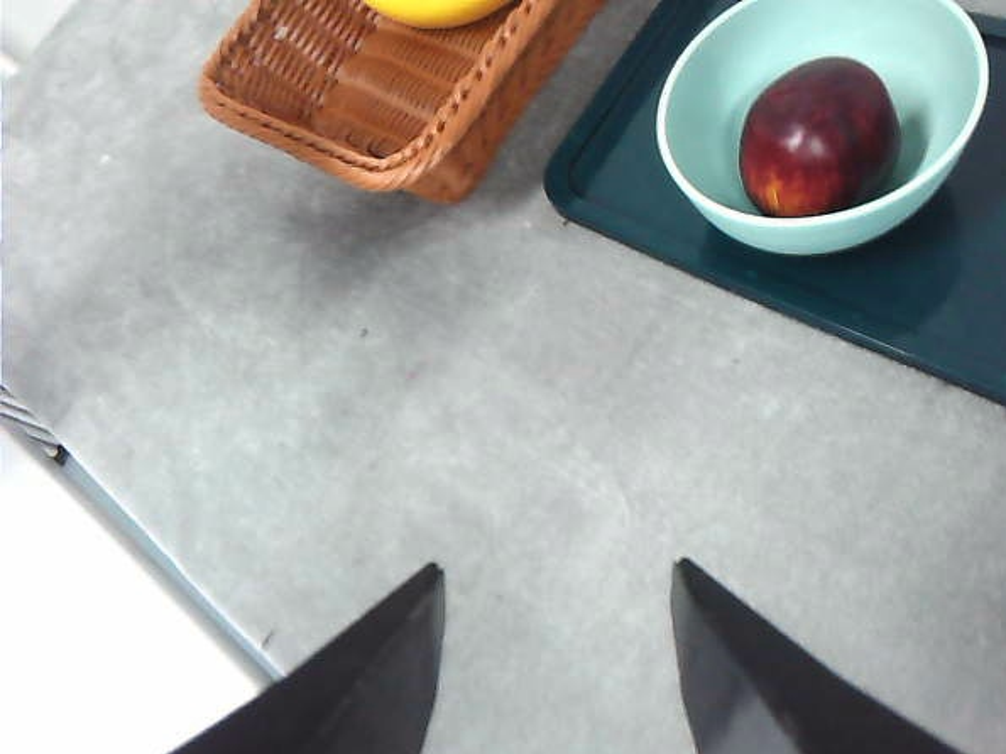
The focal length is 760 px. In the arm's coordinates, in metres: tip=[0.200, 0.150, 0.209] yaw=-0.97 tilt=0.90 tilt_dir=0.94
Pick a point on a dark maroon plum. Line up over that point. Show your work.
Dark maroon plum: pixel (819, 134)
Going straight down, the gripper lands at: (750, 700)
Gap right in the picture ≈ 0.056 m
Gap up in the picture ≈ 0.192 m
Picture right, in the arm's axes = (cos(yaw), sin(yaw)) = (cos(-0.97), sin(-0.97)) = (0.565, -0.825)
Picture up, in the arm's axes = (-sin(yaw), cos(yaw)) = (0.825, 0.565)
Move = gap right × picture right + gap up × picture up = 0.056 × (0.565, -0.825) + 0.192 × (0.825, 0.565) = (0.190, 0.062) m
New position = tip + move = (0.200, 0.150) + (0.190, 0.062) = (0.390, 0.212) m
Length of the move = √(0.190² + 0.062²) = 0.200 m
Already lined up (within 0.02 m)? 0.200 ≥ 0.02, so no
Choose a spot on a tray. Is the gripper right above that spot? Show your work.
Tray: pixel (998, 303)
Going straight down, the gripper lands at: (750, 700)
Gap right in the picture ≈ 0.110 m
Gap up in the picture ≈ 0.141 m
Picture right, in the arm's axes = (cos(yaw), sin(yaw)) = (cos(-0.97), sin(-0.97)) = (0.565, -0.825)
Picture up, in the arm's axes = (-sin(yaw), cos(yaw)) = (0.825, 0.565)
Move = gap right × picture right + gap up × picture up = 0.110 × (0.565, -0.825) + 0.141 × (0.825, 0.565) = (0.178, -0.011) m
New position = tip + move = (0.200, 0.150) + (0.178, -0.011) = (0.378, 0.139) m
Length of the move = √(0.178² + (-0.011)²) = 0.178 m
Lined up (within 0.02 m)? 0.178 ≥ 0.02, so no
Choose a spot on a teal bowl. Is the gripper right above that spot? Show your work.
Teal bowl: pixel (812, 220)
Going straight down, the gripper lands at: (750, 700)
Gap right in the picture ≈ 0.048 m
Gap up in the picture ≈ 0.154 m
Picture right, in the arm's axes = (cos(yaw), sin(yaw)) = (cos(-0.97), sin(-0.97)) = (0.565, -0.825)
Picture up, in the arm's axes = (-sin(yaw), cos(yaw)) = (0.825, 0.565)
Move = gap right × picture right + gap up × picture up = 0.048 × (0.565, -0.825) + 0.154 × (0.825, 0.565) = (0.154, 0.047) m
New position = tip + move = (0.200, 0.150) + (0.154, 0.047) = (0.354, 0.197) m
Length of the move = √(0.154² + 0.047²) = 0.161 m
Lined up (within 0.02 m)? 0.161 ≥ 0.02, so no
